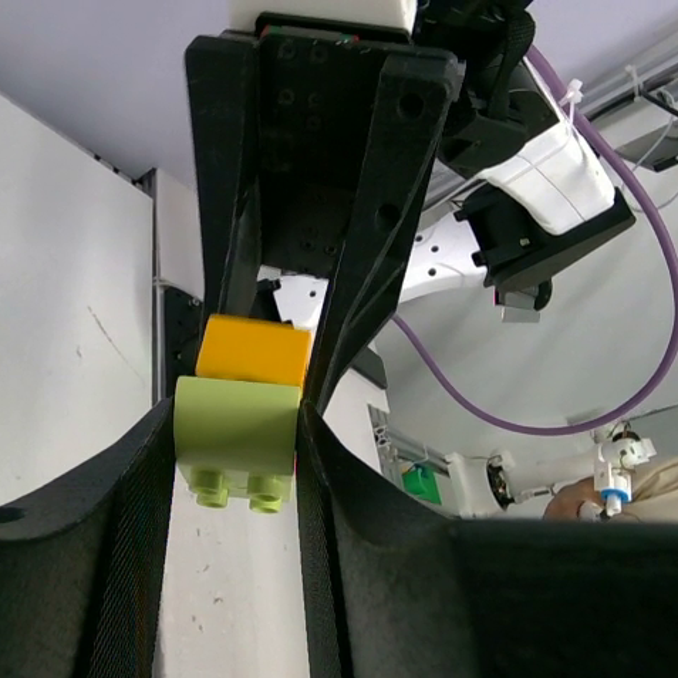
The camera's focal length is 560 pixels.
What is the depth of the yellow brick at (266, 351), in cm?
15.9
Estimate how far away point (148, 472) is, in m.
0.105
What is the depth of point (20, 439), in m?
0.444
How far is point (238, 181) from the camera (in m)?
0.177
